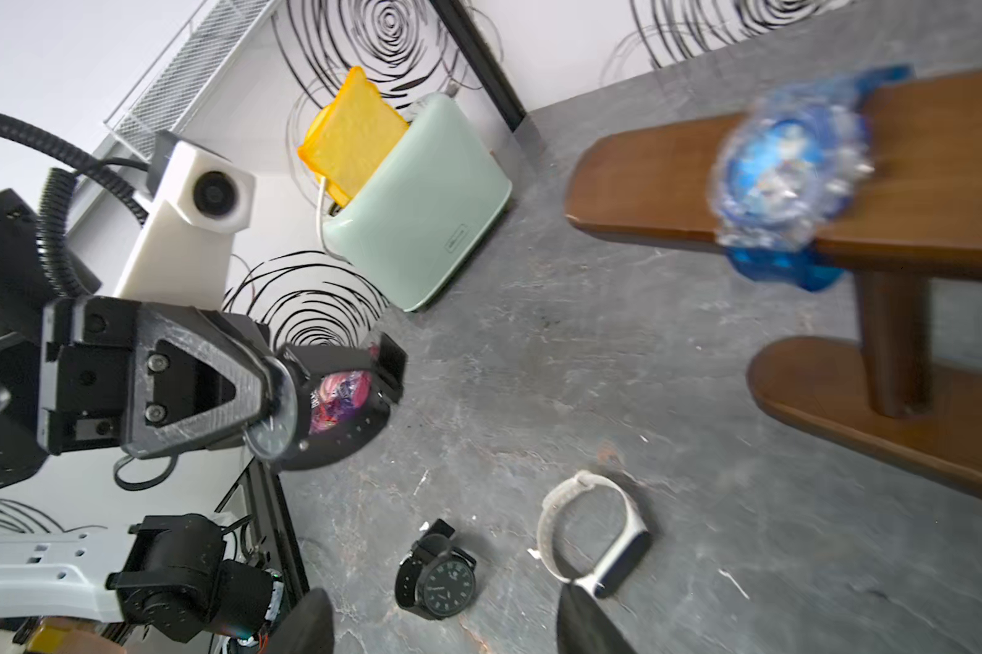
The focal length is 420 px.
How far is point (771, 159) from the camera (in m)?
0.126
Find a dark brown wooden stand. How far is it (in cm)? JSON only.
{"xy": [910, 407], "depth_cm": 18.4}
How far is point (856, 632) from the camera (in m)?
0.174
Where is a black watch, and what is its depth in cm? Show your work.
Position in the image: (435, 575)
Edges: (406, 609), (463, 551)
Size in pixels = sqrt((463 - 406)^2 + (609 - 551)^2) = 81 px
Real size ≈ 5.9 cm
Distance = focal length * real size / size in pixels = 420 * 5.9 / 81 = 30.6 cm
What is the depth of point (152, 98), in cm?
50.9
